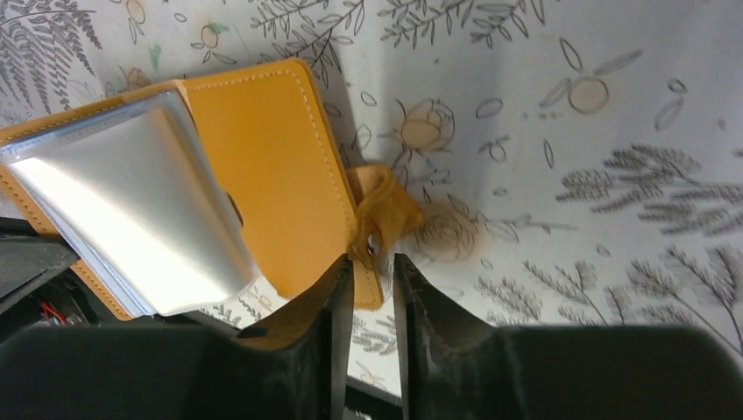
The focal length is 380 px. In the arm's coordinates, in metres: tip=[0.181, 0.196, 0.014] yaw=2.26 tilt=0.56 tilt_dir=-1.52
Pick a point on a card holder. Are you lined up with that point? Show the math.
Card holder: pixel (321, 212)
Spot straight below the gripper: (373, 260)
Offset right in the picture ~ -0.022 m
Offset up in the picture ~ 0.017 m
Picture right, in the arm's axes = (cos(yaw), sin(yaw)) = (cos(2.26), sin(2.26)) = (-0.636, 0.772)
Picture up, in the arm's axes = (-sin(yaw), cos(yaw)) = (-0.772, -0.636)
Move = offset right * picture right + offset up * picture up = -0.022 * (-0.636, 0.772) + 0.017 * (-0.772, -0.636) = (0.001, -0.028) m
New position = tip + move = (0.181, 0.196) + (0.001, -0.028) = (0.182, 0.168) m
Distance to move = sqrt(0.001**2 + (-0.028)**2) = 0.028 m
Lined up (within 0.02 m)? 0.028 >= 0.02, so no
